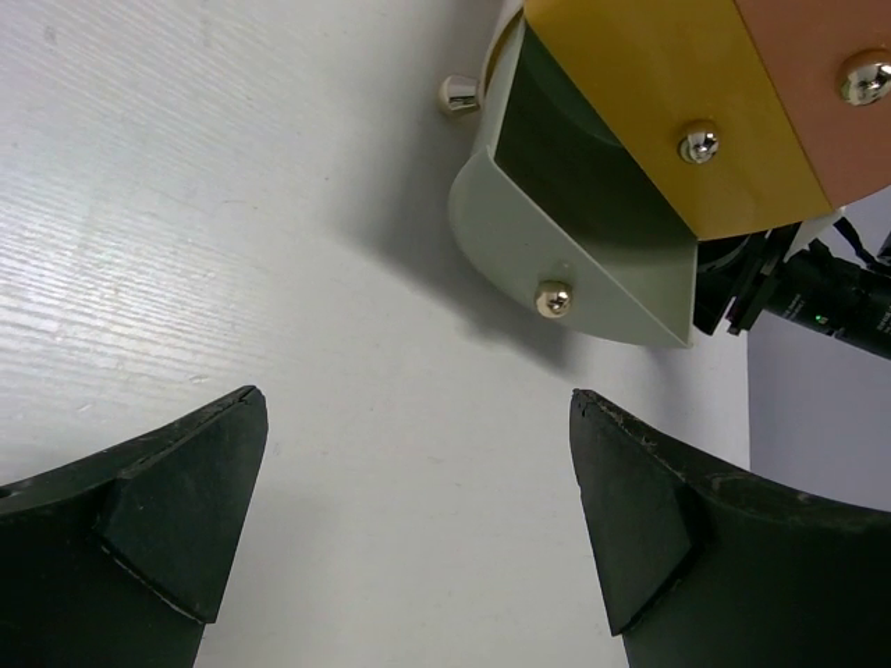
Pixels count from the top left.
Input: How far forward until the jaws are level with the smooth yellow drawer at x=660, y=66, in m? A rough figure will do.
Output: About 0.19 meters
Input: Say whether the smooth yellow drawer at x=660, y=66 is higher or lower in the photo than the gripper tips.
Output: Higher
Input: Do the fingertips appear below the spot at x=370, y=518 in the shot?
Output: No
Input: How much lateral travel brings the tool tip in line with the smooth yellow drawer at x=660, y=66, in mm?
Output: Right 115 millimeters
